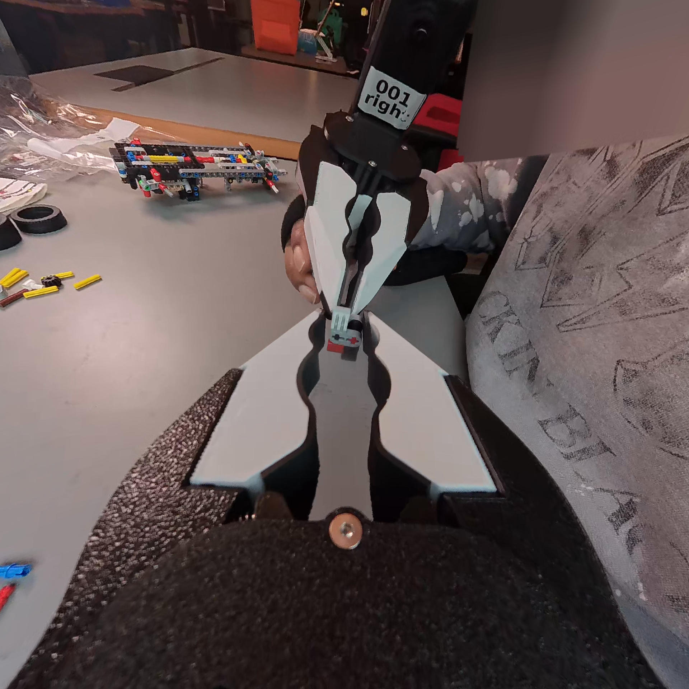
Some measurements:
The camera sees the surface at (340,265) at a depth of 0.15m.
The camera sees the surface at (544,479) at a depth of 0.06m.
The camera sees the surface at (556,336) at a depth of 0.19m.
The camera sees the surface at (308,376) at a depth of 0.10m.
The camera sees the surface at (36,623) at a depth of 0.13m.
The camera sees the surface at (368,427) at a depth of 0.22m.
